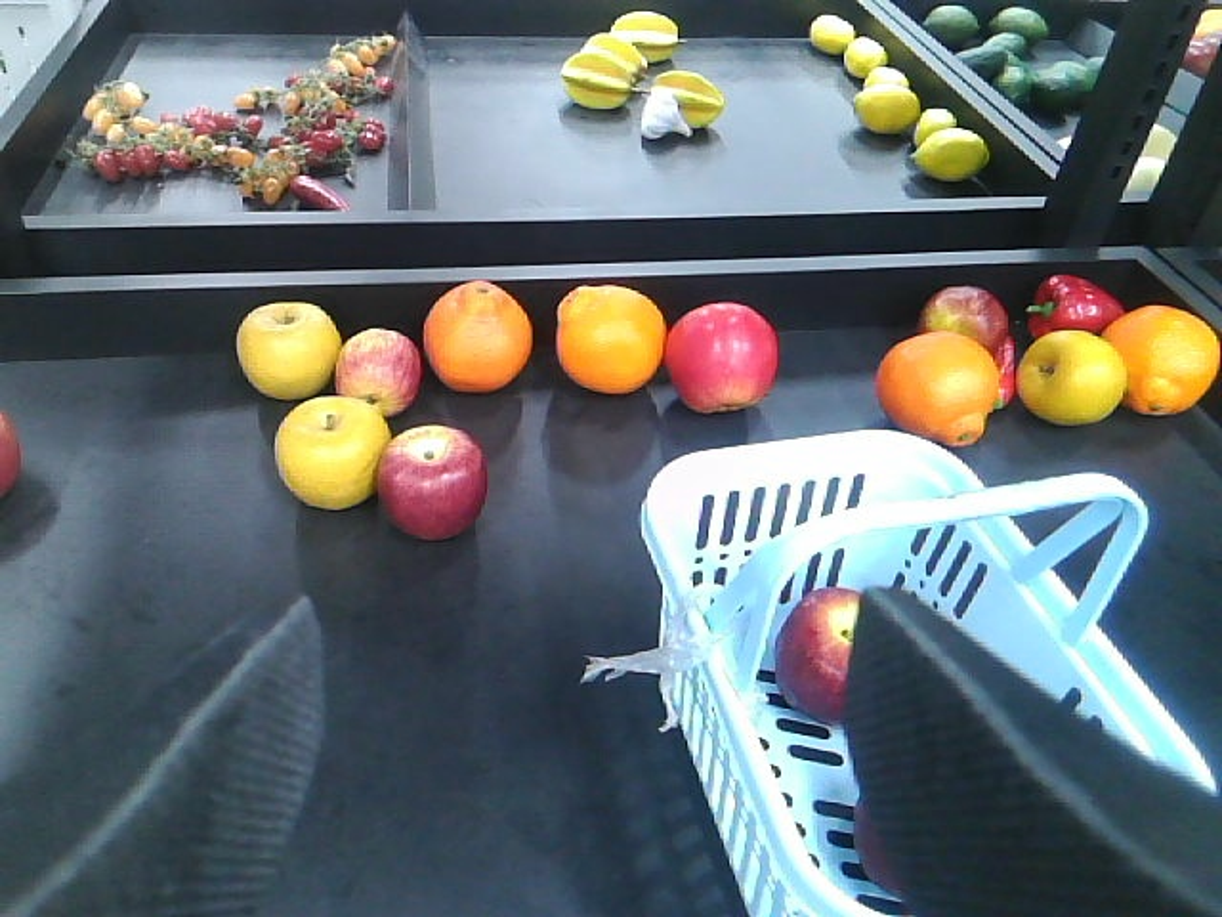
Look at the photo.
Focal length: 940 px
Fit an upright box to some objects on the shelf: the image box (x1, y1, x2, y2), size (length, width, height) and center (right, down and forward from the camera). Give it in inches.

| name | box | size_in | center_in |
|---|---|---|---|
| yellow apple | [275, 395, 391, 510] | [2.9, 2.3, 2.6] | [-7.8, 0.2, 26.7] |

